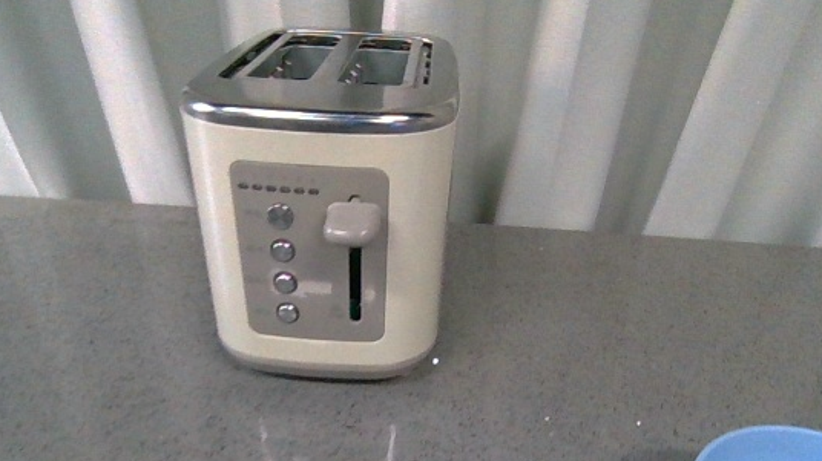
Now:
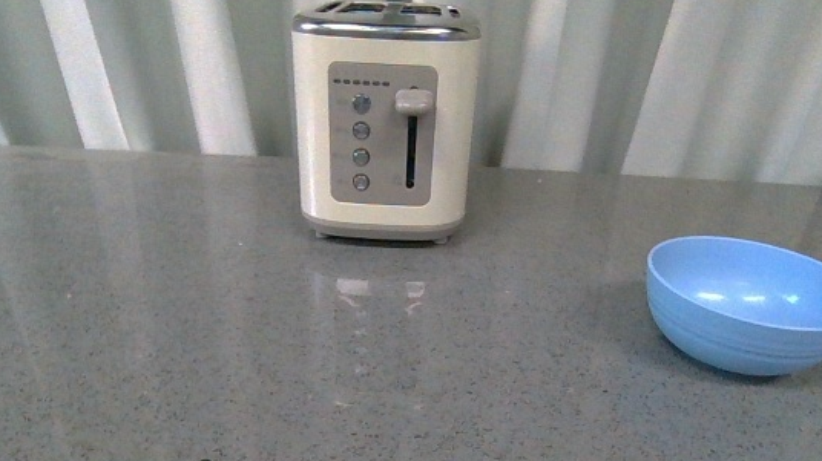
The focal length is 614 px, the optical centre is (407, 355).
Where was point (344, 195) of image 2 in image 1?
[266, 327]
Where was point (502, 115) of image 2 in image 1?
[498, 157]
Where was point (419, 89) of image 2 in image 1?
[361, 201]
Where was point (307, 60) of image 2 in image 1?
[204, 154]
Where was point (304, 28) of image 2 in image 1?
[197, 110]
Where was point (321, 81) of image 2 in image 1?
[222, 185]
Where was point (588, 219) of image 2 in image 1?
[601, 320]
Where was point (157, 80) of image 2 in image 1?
[68, 112]
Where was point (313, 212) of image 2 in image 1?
[230, 342]
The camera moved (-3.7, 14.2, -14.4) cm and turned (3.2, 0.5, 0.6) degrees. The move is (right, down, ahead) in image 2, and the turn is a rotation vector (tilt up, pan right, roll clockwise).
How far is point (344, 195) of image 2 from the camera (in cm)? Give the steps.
In image 1: (266, 327)
Lens distortion: small
Without the rotation = (266, 327) rotated by (-3.2, -0.5, -0.6) degrees = (260, 363)
Parallax in y = 363 - 195 = 168 px
Pixels from centre = 363 - 355 = 8 px
Depth = (focal length * move down - pixels from centre * move ahead) / parallax = (614 * 14.2 - 8 * (-14.4)) / 168 = (8718.8 - (-115.2)) / 168 = 8834 / 168 = 52.6 cm
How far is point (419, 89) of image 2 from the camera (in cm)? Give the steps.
In image 1: (361, 201)
Lens distortion: small
Without the rotation = (361, 201) rotated by (-3.2, -0.5, -0.6) degrees = (355, 237)
Parallax in y = 237 - 89 = 148 px
Pixels from centre = 237 - 355 = -118 px
Depth = (focal length * move down - pixels from centre * move ahead) / parallax = (614 * 14.2 - (-118) * (-14.4)) / 148 = (8718.8 - 1699.2) / 148 = 7019.6 / 148 = 47.4 cm
